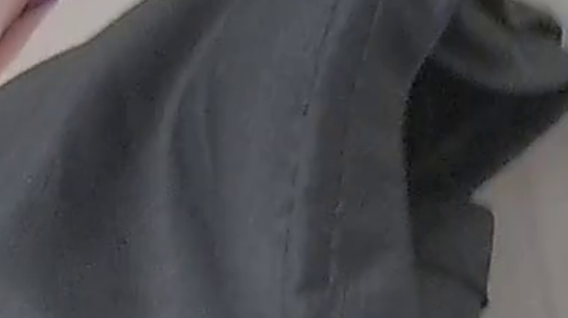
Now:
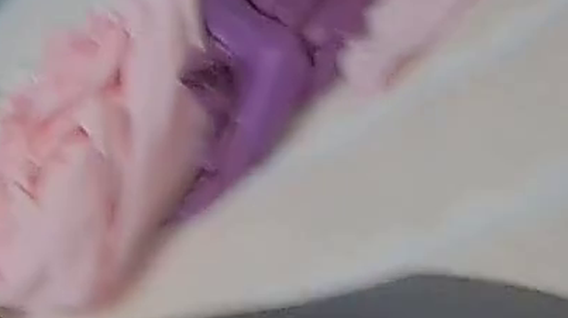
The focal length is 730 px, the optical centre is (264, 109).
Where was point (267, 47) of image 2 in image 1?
out of view
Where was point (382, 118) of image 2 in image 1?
out of view
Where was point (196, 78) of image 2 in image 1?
out of view
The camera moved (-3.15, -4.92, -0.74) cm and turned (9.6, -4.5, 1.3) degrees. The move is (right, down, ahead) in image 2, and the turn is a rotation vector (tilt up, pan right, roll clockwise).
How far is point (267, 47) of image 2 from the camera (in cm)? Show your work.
Same point in image 1: out of view, so can't triangulate
Depth ≈ 32.9 cm
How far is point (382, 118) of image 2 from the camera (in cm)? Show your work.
Same point in image 1: out of view, so can't triangulate
Depth ≈ 29.0 cm
